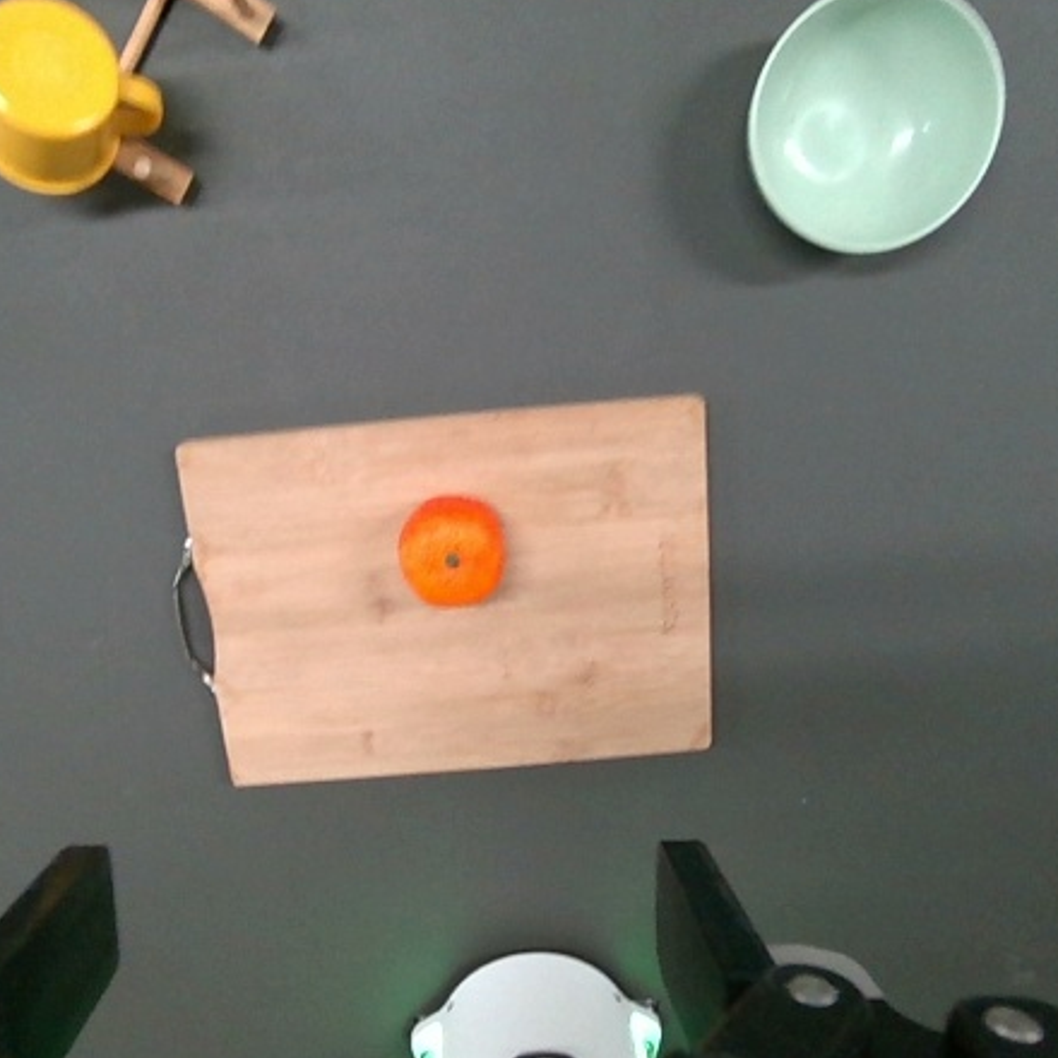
**how wide is the orange located at (453, 535), more than 9 centimeters?**
No

**Estimate the real-world distance between the yellow cup located at (51, 107) and the green bowl located at (881, 94). Measure in centimetres. Leave out the unit.**
44.5

**farther from camera: the orange located at (453, 535) or the yellow cup located at (51, 107)?**
orange

